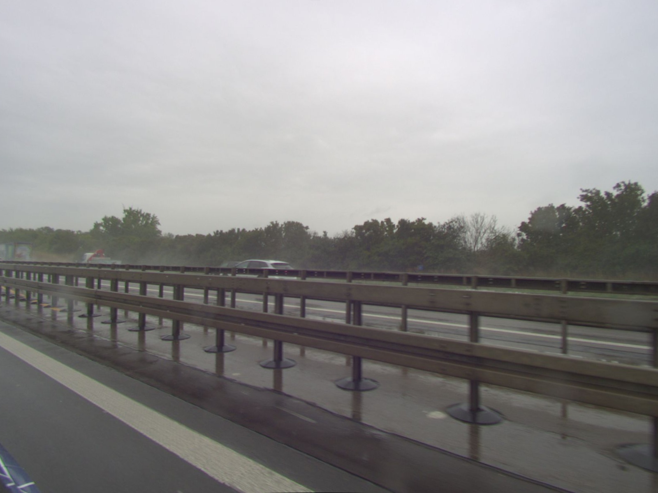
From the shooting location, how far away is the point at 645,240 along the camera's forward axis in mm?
23268

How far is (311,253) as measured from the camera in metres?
36.4

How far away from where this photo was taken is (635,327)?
116 inches

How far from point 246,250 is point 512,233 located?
27022 millimetres

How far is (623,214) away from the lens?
2356 cm

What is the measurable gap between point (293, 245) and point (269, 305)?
28617mm

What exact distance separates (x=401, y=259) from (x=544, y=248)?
977 centimetres

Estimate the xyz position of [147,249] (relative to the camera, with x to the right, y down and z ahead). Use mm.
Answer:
(-26085, 435, 58152)

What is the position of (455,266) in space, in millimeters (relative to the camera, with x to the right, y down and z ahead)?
(8914, 1387, 29187)

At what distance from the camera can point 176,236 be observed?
179 ft

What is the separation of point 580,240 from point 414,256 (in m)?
10.7

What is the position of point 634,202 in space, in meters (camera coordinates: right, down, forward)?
(16.94, -2.37, 23.24)

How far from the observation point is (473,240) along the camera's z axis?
1235 inches

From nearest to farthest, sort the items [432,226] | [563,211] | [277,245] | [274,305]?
1. [274,305]
2. [563,211]
3. [432,226]
4. [277,245]

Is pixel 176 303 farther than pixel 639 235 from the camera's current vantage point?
No

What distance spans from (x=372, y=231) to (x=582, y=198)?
14.2 m

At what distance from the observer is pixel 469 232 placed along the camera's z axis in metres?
31.0

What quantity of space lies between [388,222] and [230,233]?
71.7ft

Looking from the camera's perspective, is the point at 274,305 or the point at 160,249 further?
the point at 160,249

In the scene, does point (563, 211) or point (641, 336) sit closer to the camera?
point (641, 336)

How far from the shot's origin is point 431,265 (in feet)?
98.9

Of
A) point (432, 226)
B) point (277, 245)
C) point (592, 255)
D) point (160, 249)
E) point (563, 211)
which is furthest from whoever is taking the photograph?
point (160, 249)

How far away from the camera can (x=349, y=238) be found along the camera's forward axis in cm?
3570
